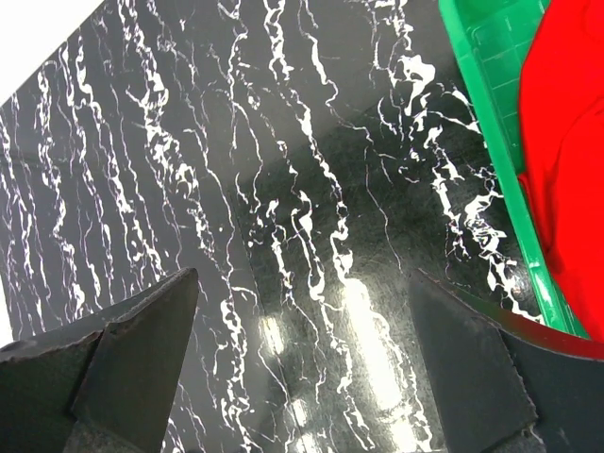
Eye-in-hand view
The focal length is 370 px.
how much do we shift the wrist sideways to center the fingers on the green plastic tray located at (x=492, y=32)
(Unit: cm) A rough figure will do. Use a full sentence.
The side-to-side move that centers the gripper on the green plastic tray located at (x=492, y=32) is 17 cm to the right.
How far does the camera sit from the red cloth located at (x=562, y=71)? (Unit: cm) A rough figure will do. Use a full sentence.
Along the camera's viewing axis, the red cloth located at (x=562, y=71) is 28 cm out.
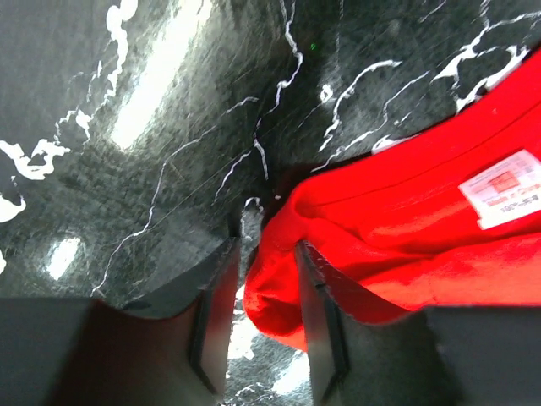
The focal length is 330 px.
how much do we shift the wrist sideways to center the fingers on the white label located at (x=504, y=194)
(Unit: cm) A rough figure will do. Use a full sentence.
The side-to-side move that centers the gripper on the white label located at (x=504, y=194) is 9 cm to the right.
How far does the camera sit from the white label located at (x=504, y=194)? (Unit: cm) A rough figure will do. Use a full sentence.
Along the camera's viewing axis, the white label located at (x=504, y=194) is 12 cm out.
